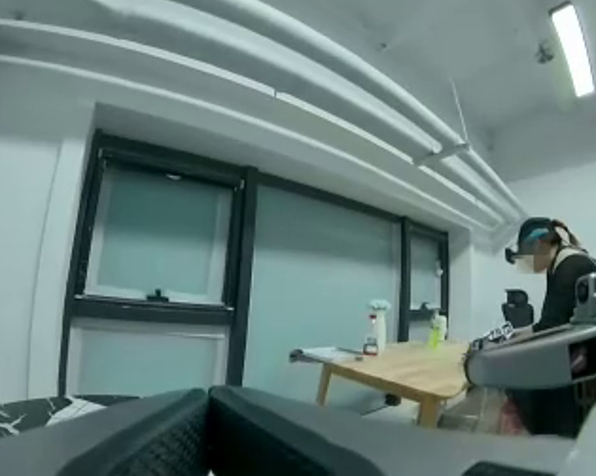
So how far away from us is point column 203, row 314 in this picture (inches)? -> 55.3 inches
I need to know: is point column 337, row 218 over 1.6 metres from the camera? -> yep
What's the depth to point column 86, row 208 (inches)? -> 41.6 inches
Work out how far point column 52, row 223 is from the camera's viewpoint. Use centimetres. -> 76.6 centimetres
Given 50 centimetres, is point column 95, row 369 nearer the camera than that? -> nope
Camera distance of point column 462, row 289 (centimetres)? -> 307.0 centimetres
